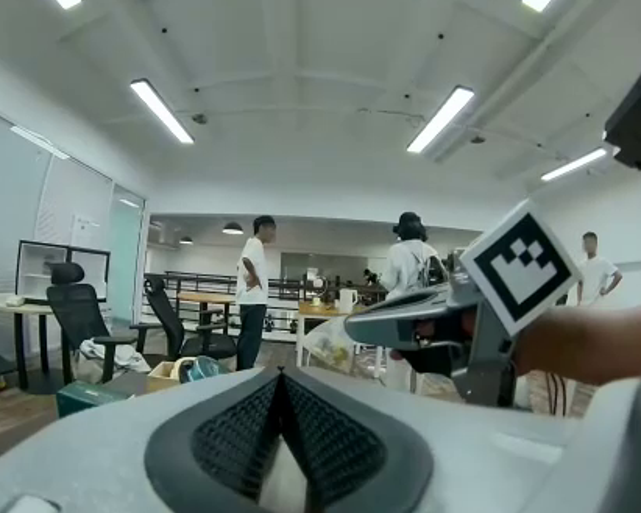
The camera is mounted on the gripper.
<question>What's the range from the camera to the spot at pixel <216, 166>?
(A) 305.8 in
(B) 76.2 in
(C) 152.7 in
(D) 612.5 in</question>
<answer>C</answer>
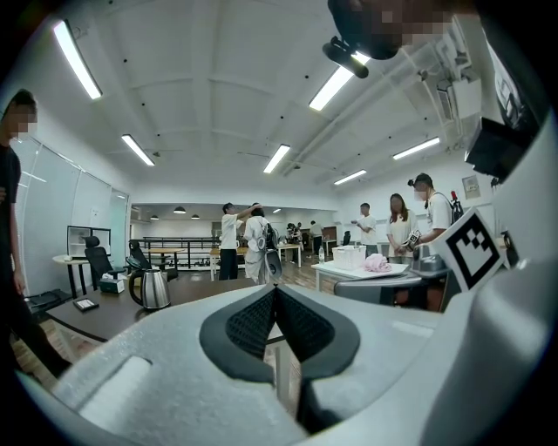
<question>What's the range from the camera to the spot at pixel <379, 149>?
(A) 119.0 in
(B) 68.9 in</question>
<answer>A</answer>
